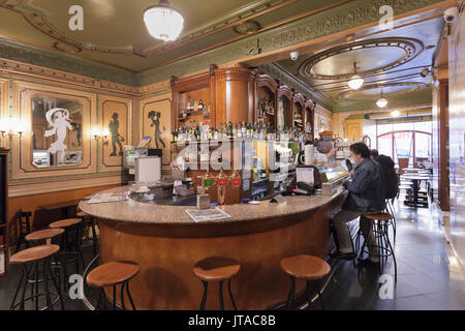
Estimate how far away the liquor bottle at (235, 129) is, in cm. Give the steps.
Edge pixels: (235, 122), (235, 137)
Physical size ≈ 29.5 cm
Apparent size = 137 - 122 = 15 px
Focal length ≈ 240 px
Depth = focal length × physical size / apparent size = 240 × 29.5 / 15 = 472.0 cm
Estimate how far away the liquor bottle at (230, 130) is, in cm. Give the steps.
Edge pixels: (229, 120), (230, 138)
Physical size ≈ 33.6 cm
Apparent size = √((230 - 229)² + (138 - 120)²) = 18 px
Depth = focal length × physical size / apparent size = 240 × 33.6 / 18 = 448.0 cm
